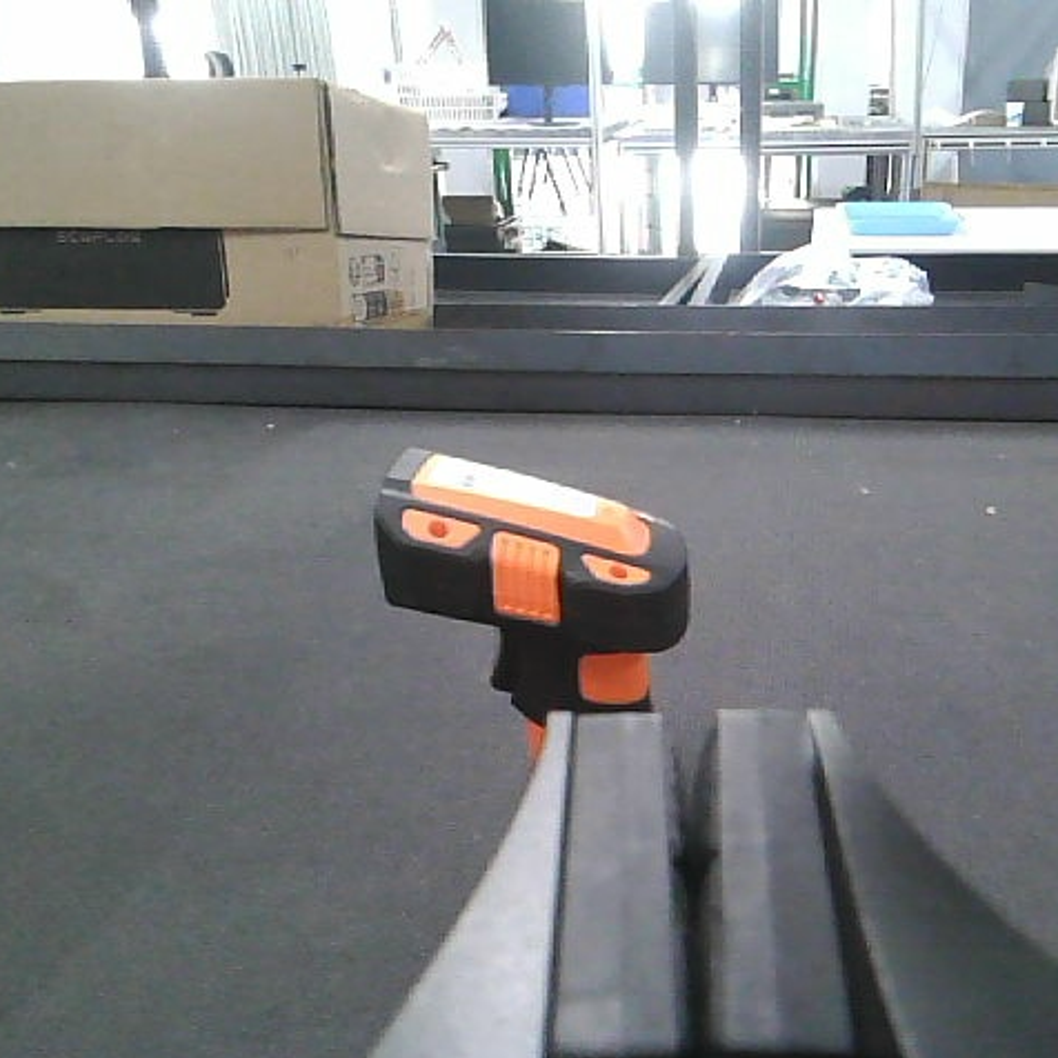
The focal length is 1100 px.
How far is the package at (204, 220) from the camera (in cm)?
100.8
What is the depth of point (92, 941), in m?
0.43
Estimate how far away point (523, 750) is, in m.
0.54
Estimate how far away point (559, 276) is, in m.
2.03
